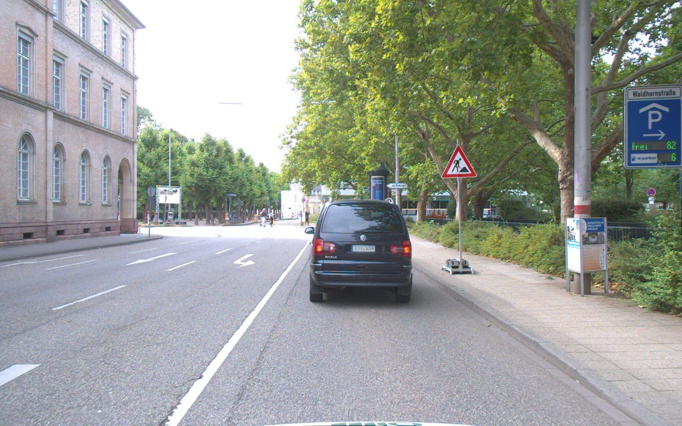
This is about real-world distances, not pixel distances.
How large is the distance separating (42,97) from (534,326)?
25.1m

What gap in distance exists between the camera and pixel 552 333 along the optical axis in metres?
6.89

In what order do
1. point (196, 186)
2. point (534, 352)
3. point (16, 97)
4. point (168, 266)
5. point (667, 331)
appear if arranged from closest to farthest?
point (534, 352) → point (667, 331) → point (168, 266) → point (16, 97) → point (196, 186)

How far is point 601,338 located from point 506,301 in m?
2.72

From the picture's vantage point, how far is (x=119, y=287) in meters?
11.1

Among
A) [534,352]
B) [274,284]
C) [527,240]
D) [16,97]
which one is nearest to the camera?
[534,352]

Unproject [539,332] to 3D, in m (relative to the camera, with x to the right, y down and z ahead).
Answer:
(2.33, 1.42, 6.94)

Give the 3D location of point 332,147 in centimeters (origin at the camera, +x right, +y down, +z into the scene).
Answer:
(-102, -436, 4249)

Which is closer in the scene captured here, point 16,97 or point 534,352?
point 534,352

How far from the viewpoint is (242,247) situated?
79.1 ft

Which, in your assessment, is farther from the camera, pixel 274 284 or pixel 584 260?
pixel 274 284

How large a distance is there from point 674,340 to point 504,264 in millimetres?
8865

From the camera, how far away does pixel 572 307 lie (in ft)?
27.8

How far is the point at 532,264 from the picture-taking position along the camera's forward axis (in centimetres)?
1416

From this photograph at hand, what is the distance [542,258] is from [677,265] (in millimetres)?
5289

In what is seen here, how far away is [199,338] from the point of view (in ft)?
22.3

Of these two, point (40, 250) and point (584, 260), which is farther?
point (40, 250)

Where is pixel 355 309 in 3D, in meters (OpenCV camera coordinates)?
(0.13, 1.52, 9.15)

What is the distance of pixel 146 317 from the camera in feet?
26.5

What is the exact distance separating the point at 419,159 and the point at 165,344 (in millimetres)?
34000

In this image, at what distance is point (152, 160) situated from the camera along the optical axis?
62.8 m

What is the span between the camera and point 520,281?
11.7m

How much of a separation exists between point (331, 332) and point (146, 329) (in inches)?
91.4
